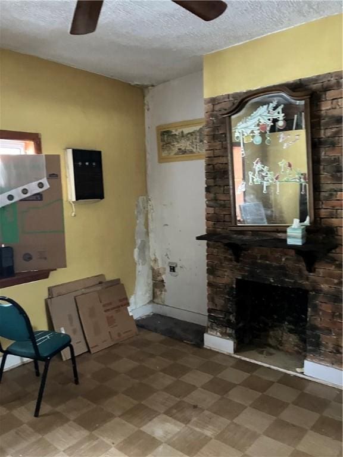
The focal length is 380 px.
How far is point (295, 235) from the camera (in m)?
2.537
